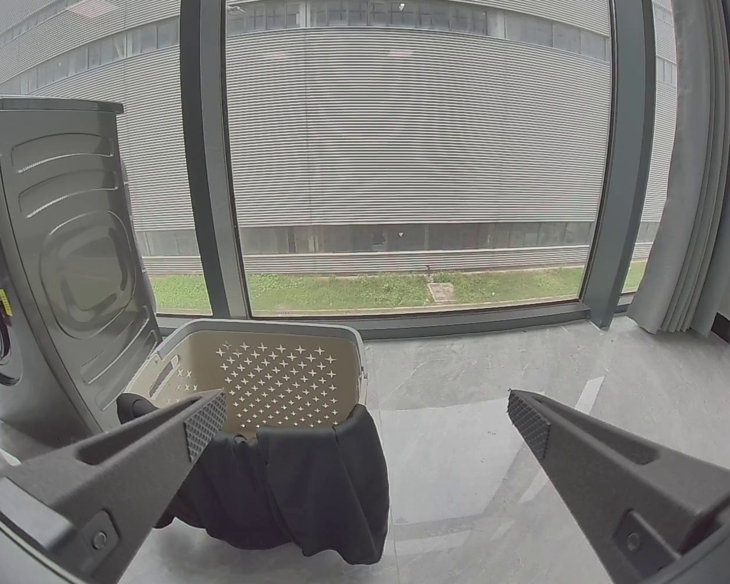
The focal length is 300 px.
### Find the depth of point 163,63. Answer in a sentence.
The distance between the lens and point 163,63 is 26.5 inches.

### depth from camera for the garment
Answer in a sentence. Answer "unknown" if you can't see it.
In this image, the depth of the garment is roughly 14.6 inches.

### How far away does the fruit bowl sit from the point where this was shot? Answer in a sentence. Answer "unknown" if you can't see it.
unknown

